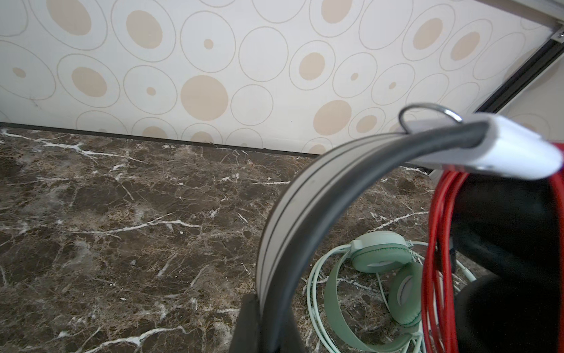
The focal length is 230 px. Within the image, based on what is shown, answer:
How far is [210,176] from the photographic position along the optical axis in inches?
19.33

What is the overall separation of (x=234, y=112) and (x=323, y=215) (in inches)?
20.47

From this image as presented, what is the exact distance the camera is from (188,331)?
0.310 meters

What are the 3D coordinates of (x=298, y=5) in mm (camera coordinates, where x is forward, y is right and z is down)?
(416, 27, -290)

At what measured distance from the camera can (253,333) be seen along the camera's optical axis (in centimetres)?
6.5

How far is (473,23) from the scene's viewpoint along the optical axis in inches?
20.04

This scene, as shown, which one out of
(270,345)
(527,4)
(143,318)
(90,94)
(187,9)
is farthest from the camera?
(527,4)

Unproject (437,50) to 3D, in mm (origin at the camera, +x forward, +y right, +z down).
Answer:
(540, 348, -264)

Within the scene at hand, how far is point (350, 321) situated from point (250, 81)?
0.481 metres

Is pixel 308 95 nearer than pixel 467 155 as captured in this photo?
No

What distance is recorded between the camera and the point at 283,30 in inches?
17.34

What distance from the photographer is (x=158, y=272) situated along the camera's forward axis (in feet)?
1.124

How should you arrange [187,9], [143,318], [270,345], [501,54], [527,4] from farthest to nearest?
[501,54] → [527,4] → [187,9] → [143,318] → [270,345]

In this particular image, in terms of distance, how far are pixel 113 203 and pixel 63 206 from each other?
72 mm

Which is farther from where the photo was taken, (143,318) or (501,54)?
(501,54)

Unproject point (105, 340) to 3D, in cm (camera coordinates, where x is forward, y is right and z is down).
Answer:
(27.4, -23.0, 19.9)

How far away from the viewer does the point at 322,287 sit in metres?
0.419

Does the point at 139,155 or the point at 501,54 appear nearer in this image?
the point at 139,155

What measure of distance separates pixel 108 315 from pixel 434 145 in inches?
15.88

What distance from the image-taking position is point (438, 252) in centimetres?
13.7

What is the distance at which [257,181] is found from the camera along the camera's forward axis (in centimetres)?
52.5

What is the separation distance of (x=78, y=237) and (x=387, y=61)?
2.241ft

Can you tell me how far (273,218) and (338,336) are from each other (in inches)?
14.60
